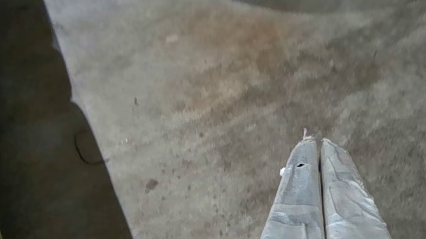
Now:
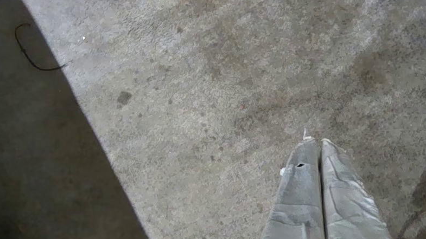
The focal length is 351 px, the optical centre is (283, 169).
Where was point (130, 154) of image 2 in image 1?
[151, 230]
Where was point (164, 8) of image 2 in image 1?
[191, 120]
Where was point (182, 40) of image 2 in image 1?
[202, 142]
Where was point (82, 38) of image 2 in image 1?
[125, 141]
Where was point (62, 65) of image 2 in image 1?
[106, 160]
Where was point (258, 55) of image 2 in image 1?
[260, 152]
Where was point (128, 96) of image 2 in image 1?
[156, 183]
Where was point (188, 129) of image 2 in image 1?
[202, 209]
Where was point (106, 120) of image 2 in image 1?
[134, 202]
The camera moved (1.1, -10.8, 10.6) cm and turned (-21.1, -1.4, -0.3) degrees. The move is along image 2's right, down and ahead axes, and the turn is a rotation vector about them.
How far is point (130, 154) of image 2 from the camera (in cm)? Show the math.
Match in image 1: (151, 230)
Lens distortion: small
Corrected for the turn = (151, 230) rotated by (21.1, 1.4, 0.3) degrees = (160, 99)
Disparity in y = 99 - 154 = -55 px
Pixels from centre = 99 - 169 = -70 px
Depth = (focal length · move down - pixels from centre · move ahead) / disparity = (351 · (-10.8) - (-70) · 10.6) / (-55) = (-3790.8 - (-742)) / (-55) = -3048.8 / (-55) = 55.4 cm
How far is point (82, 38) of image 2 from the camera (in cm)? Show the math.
Match in image 1: (125, 141)
Lens distortion: small
Corrected for the turn = (125, 141) rotated by (21.1, 1.4, 0.3) degrees = (120, 1)
Disparity in x = 120 - 82 = 38 px
Pixels from centre = 120 - 283 = -163 px
Depth = (focal length · move right - pixels from centre · move ahead) / disparity = (351 · 1.1 - (-163) · 10.6) / 38 = (386.1 - (-1727.8)) / 38 = 2113.9 / 38 = 55.6 cm
